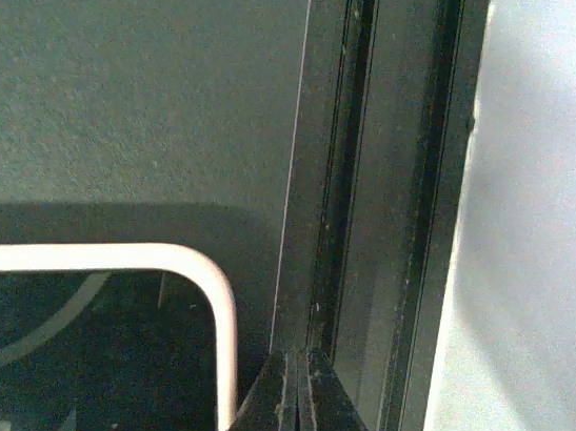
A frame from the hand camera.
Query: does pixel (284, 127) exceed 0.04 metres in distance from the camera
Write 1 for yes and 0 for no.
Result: 1
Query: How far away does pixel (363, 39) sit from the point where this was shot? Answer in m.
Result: The camera is 0.107 metres from pixel (363, 39).
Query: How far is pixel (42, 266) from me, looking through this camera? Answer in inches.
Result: I'd say 2.9 inches.
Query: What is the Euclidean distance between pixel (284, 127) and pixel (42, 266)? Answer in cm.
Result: roughly 5.4 centimetres
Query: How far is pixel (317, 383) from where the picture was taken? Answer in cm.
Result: The depth is 7.3 centimetres.
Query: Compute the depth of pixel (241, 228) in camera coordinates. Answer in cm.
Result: Approximately 8.6 centimetres.
